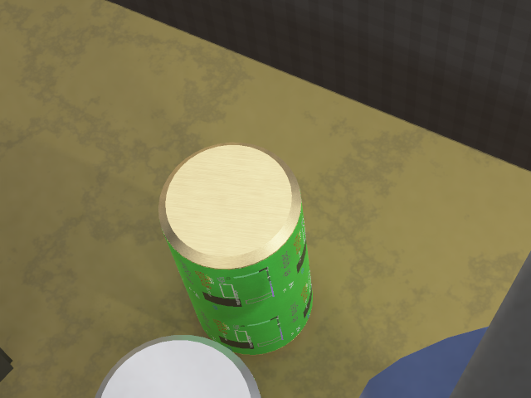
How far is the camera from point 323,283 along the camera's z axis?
544mm

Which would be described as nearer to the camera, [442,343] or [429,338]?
[442,343]

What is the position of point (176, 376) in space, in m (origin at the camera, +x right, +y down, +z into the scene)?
(-0.038, 0.076, 0.410)

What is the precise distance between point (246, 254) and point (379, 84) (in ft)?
1.324

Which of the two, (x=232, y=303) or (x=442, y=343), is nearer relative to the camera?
(x=442, y=343)

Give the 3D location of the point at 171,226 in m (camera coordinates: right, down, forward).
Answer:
(-0.042, 0.013, 0.432)

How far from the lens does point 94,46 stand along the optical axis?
25.27 inches

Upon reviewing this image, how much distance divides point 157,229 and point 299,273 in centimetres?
13.0

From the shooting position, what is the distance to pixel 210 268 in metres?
0.426

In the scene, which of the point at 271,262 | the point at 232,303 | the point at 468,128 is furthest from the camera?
the point at 468,128

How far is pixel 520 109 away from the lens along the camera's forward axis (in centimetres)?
72.3

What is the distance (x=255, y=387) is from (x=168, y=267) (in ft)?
0.539

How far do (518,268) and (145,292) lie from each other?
0.695 ft

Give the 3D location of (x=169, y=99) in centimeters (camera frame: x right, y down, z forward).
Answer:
(-6.2, -6.4, 61.5)

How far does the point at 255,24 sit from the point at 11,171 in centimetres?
29.3

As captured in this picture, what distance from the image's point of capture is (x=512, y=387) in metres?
0.211

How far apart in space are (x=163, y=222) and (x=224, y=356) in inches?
2.68

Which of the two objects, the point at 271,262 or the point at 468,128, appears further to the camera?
the point at 468,128

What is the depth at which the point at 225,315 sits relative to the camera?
1.559 ft

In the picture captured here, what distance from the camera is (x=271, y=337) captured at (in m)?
0.505

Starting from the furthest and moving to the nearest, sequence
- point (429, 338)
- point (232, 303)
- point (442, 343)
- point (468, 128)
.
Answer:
point (468, 128) > point (429, 338) > point (232, 303) > point (442, 343)

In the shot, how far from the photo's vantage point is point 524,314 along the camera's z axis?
0.199m

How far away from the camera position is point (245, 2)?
2.608 feet
